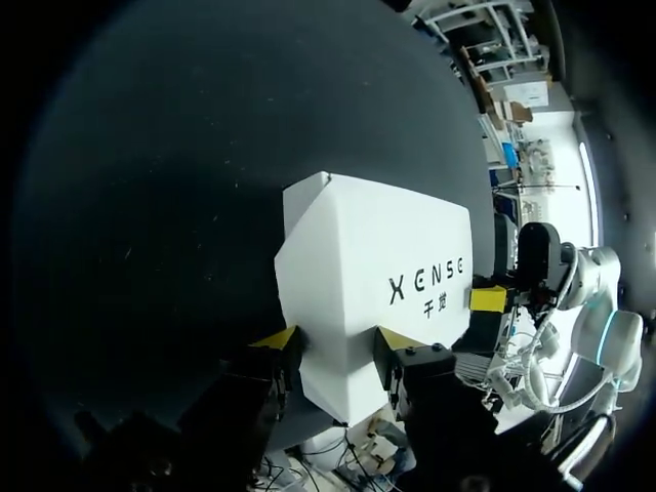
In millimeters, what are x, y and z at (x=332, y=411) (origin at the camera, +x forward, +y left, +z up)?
(110, 3, -100)

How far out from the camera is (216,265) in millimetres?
95

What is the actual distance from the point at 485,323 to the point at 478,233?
0.84 m

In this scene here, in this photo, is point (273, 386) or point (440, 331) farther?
point (440, 331)

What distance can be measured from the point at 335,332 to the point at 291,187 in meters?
0.08

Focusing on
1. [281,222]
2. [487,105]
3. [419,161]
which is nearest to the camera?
[281,222]

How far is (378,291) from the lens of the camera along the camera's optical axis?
0.367 feet

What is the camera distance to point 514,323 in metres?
2.73

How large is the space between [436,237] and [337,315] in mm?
102

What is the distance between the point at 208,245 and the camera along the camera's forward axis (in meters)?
0.09

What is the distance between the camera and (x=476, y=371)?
4.361 ft

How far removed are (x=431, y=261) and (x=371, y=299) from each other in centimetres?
6.6

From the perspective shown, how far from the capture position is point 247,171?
0.10 m

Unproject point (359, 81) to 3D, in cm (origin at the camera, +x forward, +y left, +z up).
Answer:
(15.6, -2.1, 16.3)

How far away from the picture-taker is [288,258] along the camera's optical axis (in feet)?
0.36

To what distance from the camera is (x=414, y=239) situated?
0.13 metres

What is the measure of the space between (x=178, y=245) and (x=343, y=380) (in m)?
0.11

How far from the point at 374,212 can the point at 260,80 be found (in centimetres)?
11.6

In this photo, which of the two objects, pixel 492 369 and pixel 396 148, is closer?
pixel 396 148

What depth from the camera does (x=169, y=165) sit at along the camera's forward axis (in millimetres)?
76

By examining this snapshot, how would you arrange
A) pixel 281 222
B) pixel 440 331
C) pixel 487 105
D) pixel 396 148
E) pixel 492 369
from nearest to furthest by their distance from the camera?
pixel 281 222, pixel 440 331, pixel 396 148, pixel 487 105, pixel 492 369

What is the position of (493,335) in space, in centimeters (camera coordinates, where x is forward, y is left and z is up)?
(86.5, -82.8, -43.6)

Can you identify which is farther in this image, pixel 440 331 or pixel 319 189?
pixel 440 331
